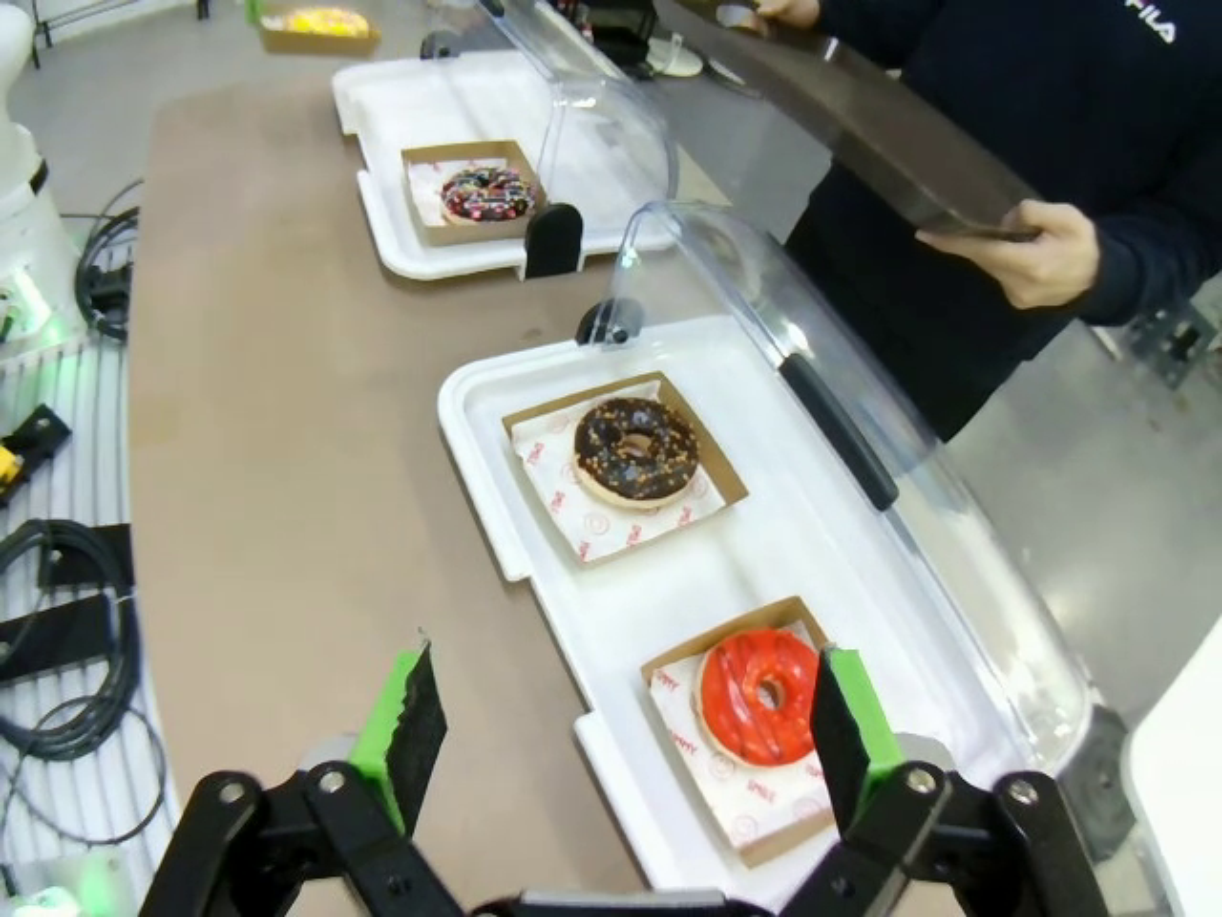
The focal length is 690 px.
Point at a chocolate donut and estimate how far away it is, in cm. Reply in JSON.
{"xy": [638, 449], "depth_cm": 50.6}
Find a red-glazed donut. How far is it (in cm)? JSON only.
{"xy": [757, 677], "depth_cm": 41.9}
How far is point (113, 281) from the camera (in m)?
0.669
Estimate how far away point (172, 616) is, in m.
0.395
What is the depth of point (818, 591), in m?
0.502
